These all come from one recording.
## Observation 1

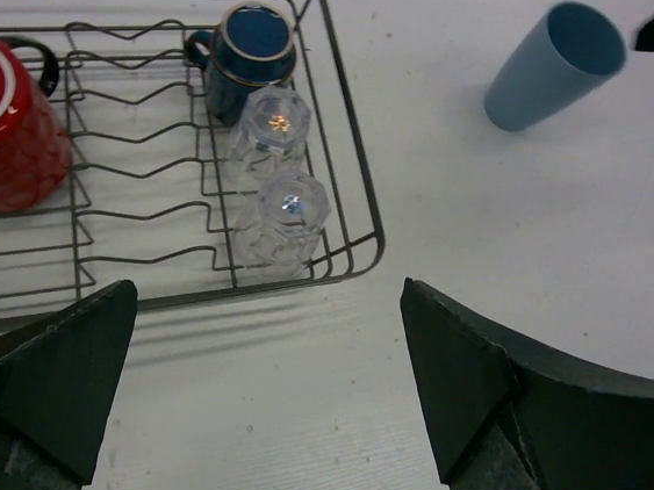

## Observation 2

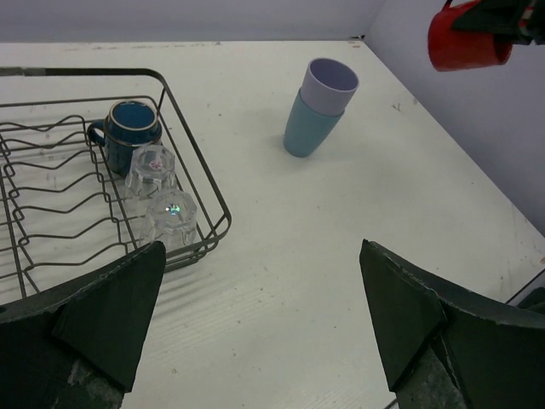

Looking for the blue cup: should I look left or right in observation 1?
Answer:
Right
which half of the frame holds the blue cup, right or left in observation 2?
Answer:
Left
